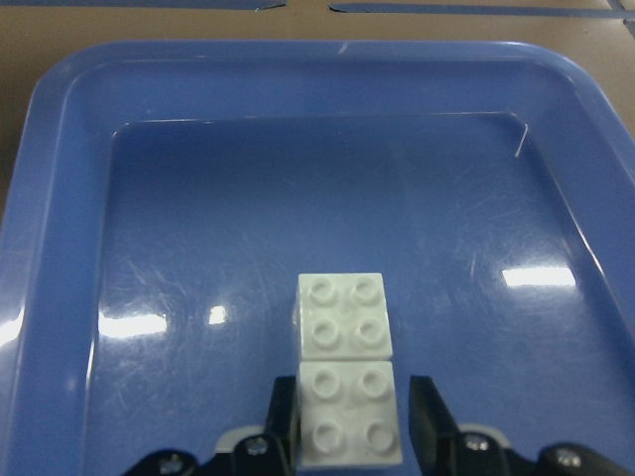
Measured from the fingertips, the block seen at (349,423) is 1.5 cm away.
